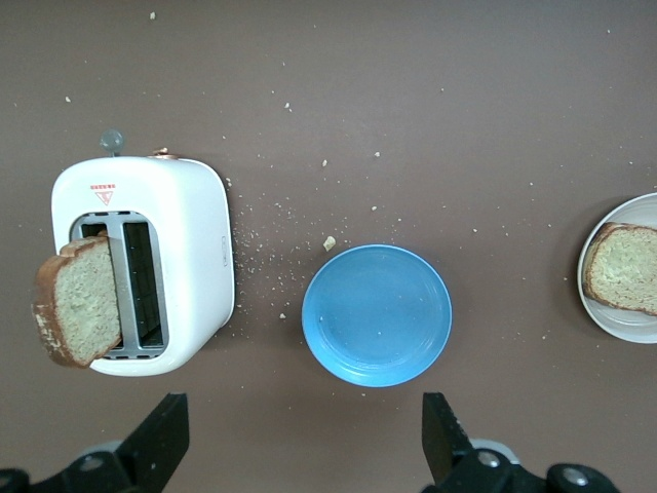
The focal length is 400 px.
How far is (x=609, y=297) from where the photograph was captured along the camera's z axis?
1.657 ft

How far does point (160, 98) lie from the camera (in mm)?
508

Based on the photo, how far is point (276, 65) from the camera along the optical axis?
497mm

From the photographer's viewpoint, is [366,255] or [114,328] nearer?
[114,328]

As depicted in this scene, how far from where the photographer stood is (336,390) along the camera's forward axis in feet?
1.883

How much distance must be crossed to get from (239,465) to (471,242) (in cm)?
47.7

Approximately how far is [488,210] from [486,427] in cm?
31.7

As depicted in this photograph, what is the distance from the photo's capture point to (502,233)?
1.720 ft

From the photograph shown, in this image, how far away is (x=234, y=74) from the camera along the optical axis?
50.0 cm

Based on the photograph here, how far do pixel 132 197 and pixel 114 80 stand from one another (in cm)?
23.7

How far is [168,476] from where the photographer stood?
130 millimetres

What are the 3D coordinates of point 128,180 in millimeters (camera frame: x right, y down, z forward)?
(-188, -66, 366)

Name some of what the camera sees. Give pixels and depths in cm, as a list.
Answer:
- plate (605, 317): 52.4 cm
- slice (628, 268): 49.9 cm
- table (305, 442): 59.1 cm

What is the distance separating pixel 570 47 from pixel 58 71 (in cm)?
64.3

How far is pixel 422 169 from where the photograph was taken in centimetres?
51.3

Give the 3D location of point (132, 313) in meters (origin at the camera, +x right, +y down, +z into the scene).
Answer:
(-0.199, 0.063, 0.395)

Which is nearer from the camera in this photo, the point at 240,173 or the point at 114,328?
the point at 114,328

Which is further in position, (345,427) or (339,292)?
(345,427)
